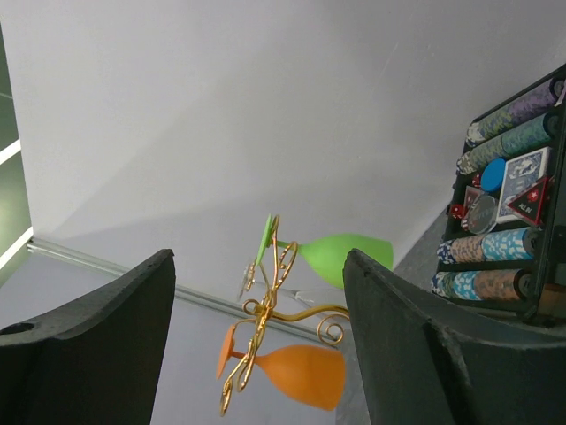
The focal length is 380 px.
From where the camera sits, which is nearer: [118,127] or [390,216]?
[118,127]

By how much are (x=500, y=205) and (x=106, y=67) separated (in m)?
0.708

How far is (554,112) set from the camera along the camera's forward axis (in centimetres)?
48.7

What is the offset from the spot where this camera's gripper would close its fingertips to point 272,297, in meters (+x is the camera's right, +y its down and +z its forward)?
(-0.004, 0.088, 0.325)

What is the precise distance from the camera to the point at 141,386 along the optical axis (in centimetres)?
10.4

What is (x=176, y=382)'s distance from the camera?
0.945 meters

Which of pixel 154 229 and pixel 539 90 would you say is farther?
pixel 154 229

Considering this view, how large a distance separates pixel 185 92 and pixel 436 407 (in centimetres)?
74.0

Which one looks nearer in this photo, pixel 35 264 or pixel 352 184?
pixel 352 184

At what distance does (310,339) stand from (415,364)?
1.135m

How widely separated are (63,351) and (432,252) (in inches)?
30.81

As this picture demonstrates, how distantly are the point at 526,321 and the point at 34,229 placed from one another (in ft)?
3.767

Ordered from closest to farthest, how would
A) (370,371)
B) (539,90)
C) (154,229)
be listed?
(370,371) → (539,90) → (154,229)

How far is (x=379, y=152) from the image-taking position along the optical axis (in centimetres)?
76.1

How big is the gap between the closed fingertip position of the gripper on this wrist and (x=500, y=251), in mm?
440

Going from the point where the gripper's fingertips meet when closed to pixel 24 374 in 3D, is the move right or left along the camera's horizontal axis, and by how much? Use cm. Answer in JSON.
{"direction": "left", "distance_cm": 2.8}

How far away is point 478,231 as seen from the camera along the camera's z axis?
548 mm

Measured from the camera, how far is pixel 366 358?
118mm

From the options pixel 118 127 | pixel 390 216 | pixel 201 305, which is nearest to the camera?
pixel 118 127

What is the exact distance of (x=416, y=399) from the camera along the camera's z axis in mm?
81

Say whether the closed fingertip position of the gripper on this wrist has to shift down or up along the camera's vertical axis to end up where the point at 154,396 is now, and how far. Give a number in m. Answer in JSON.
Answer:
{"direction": "down", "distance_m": 0.039}

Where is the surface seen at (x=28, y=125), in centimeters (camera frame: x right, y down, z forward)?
(-56.6, -19.4, 81.7)

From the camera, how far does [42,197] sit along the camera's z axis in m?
0.952

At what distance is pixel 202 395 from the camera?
0.947 meters

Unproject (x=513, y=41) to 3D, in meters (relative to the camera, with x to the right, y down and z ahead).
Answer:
(0.357, -0.266, 0.609)

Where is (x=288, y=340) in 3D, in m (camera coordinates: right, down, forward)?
(0.016, 0.380, 1.137)

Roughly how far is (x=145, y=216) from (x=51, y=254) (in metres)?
0.345
